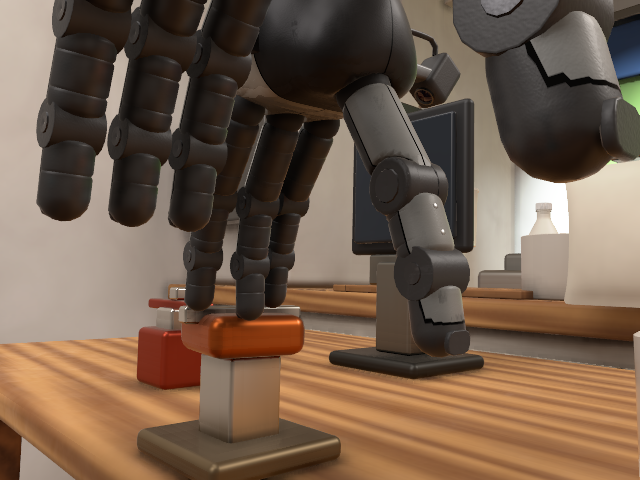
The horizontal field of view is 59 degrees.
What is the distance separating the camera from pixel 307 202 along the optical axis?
32.2 cm

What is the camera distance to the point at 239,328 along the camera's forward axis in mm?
313

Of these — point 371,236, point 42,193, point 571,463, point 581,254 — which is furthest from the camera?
point 581,254

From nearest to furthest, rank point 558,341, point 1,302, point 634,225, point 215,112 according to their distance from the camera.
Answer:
point 215,112, point 634,225, point 558,341, point 1,302

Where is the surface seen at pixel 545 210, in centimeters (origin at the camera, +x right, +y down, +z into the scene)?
(51.9, -6.8, 131.2)

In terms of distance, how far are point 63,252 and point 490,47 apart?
6.796 ft

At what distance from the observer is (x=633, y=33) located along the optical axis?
3.338 meters

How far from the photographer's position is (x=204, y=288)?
30.0 cm

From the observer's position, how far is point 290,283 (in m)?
1.822

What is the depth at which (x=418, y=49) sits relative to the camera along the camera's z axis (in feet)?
10.835

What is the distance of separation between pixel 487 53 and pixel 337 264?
6.133ft

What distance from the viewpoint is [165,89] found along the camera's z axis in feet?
0.616

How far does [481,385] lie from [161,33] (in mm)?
513

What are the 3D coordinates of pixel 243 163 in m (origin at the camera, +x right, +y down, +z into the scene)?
(-0.038, -0.038, 0.282)

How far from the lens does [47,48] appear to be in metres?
1.941

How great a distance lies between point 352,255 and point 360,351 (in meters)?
1.304

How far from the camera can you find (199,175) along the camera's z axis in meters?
0.206

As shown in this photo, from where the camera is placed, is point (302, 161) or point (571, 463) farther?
point (571, 463)

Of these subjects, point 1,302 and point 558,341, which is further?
point 1,302

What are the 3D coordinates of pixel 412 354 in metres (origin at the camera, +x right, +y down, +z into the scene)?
(0.109, 0.135, 0.674)

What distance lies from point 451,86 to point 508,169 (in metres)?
3.831

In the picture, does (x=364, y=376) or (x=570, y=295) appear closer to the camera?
(x=364, y=376)

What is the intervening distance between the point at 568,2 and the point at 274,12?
167mm
